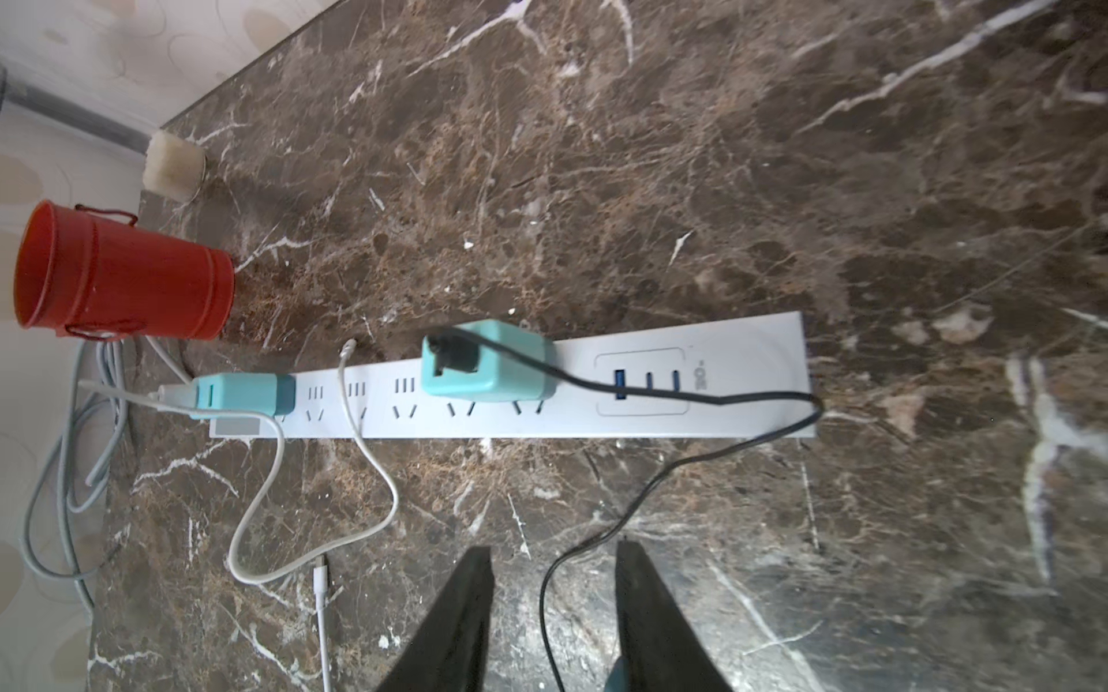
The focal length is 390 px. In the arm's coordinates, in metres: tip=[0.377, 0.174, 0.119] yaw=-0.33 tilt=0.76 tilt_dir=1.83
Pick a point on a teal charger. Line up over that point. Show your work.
Teal charger: pixel (463, 371)
Spot straight below the gripper: (654, 487)
Offset right in the picture: about -0.047 m
Offset up in the picture: about 0.047 m
Picture right, in the arm's axes = (cos(yaw), sin(yaw)) = (cos(-0.33), sin(-0.33)) = (0.946, -0.324)
Picture up, in the arm's axes = (-sin(yaw), cos(yaw)) = (0.324, 0.946)
Move = offset right * picture right + offset up * picture up = -0.047 * (0.946, -0.324) + 0.047 * (0.324, 0.946) = (-0.029, 0.060) m
New position = tip + move = (0.377, 0.174) + (-0.029, 0.060) = (0.348, 0.234) m
Length of the move = sqrt((-0.029)^2 + 0.060^2) = 0.067 m
Lined up already (within 0.02 m)? 0.067 >= 0.02, so no
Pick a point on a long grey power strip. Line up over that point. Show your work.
Long grey power strip: pixel (733, 356)
Spot straight below the gripper: (654, 487)
Offset right in the picture: about 0.039 m
Offset up in the picture: about 0.055 m
Picture right, in the arm's axes = (cos(yaw), sin(yaw)) = (cos(-0.33), sin(-0.33)) = (0.946, -0.324)
Picture up, in the arm's axes = (-sin(yaw), cos(yaw)) = (0.324, 0.946)
Move = offset right * picture right + offset up * picture up = 0.039 * (0.946, -0.324) + 0.055 * (0.324, 0.946) = (0.055, 0.039) m
New position = tip + move = (0.377, 0.174) + (0.055, 0.039) = (0.432, 0.213) m
Length of the move = sqrt(0.055^2 + 0.039^2) = 0.067 m
Lined up already (within 0.02 m)? 0.067 >= 0.02, so no
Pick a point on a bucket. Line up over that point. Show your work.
Bucket: pixel (109, 279)
Spot straight below the gripper: (654, 487)
Offset right in the picture: about -0.414 m
Offset up in the picture: about 0.126 m
Picture right, in the arm's axes = (cos(yaw), sin(yaw)) = (cos(-0.33), sin(-0.33)) = (0.946, -0.324)
Picture up, in the arm's axes = (-sin(yaw), cos(yaw)) = (0.324, 0.946)
Move = offset right * picture right + offset up * picture up = -0.414 * (0.946, -0.324) + 0.126 * (0.324, 0.946) = (-0.351, 0.253) m
New position = tip + move = (0.377, 0.174) + (-0.351, 0.253) = (0.026, 0.427) m
Length of the move = sqrt((-0.351)^2 + 0.253^2) = 0.433 m
Lined up already (within 0.02 m)? 0.433 >= 0.02, so no
